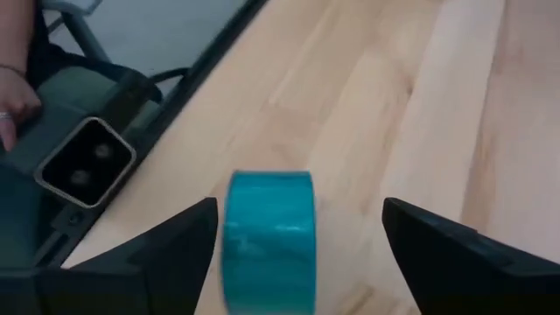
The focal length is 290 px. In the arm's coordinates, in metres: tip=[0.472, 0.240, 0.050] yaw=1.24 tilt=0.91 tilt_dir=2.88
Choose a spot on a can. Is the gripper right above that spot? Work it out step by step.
Can: pixel (269, 236)
Spot straight below the gripper: (306, 209)
Error right in the image ≈ -0.014 m
Error up in the image ≈ -0.011 m
Image right, in the arm's axes = (cos(yaw), sin(yaw)) = (cos(1.24), sin(1.24)) = (0.325, 0.946)
Image up, in the arm's axes = (-sin(yaw), cos(yaw)) = (-0.946, 0.325)
Move = error right * image right + error up * image up = -0.014 * (0.325, 0.946) + (-0.011) * (-0.946, 0.325) = (0.006, -0.017) m
Target = tip + move = (0.472, 0.240) + (0.006, -0.017) = (0.478, 0.223) m
Distance to move = sqrt(0.006^2 + (-0.017)^2) = 0.018 m
Lined up (within 0.02 m)? 0.018 < 0.02, so yes
